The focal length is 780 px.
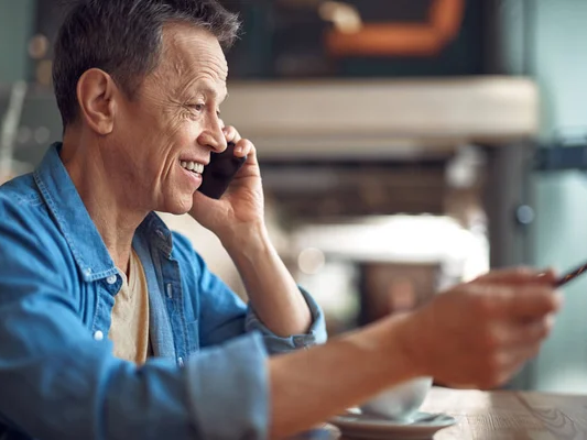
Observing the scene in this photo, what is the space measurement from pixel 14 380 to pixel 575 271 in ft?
1.90

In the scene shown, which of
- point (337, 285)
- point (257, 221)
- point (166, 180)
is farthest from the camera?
point (337, 285)

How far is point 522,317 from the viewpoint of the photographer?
708 mm

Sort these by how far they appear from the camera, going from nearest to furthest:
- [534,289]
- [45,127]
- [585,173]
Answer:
[534,289] < [585,173] < [45,127]

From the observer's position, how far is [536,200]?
5.46m

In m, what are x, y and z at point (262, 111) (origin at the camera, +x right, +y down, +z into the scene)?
(-0.22, -0.76, 5.45)

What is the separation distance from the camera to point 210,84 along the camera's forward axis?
4.03 ft

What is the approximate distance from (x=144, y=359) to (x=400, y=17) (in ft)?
18.7

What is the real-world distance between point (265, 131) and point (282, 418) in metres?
4.81

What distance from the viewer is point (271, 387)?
73 cm

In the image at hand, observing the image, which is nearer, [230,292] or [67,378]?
[67,378]

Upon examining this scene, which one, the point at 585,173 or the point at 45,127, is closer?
the point at 585,173

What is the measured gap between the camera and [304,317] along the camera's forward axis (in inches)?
53.2

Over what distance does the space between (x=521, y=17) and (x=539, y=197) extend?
52.7 inches

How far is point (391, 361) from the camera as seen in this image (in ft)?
2.41

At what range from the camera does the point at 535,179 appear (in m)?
5.47

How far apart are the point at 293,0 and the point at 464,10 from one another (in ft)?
4.54

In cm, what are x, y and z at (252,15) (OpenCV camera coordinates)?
(-33, -165, 632)

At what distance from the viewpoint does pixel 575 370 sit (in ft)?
17.1

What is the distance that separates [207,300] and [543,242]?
4.40m

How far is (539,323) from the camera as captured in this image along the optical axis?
2.34ft

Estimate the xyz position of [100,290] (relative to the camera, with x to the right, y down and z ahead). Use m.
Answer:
(-0.26, 0.10, 1.06)

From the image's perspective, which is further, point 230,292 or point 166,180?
point 230,292
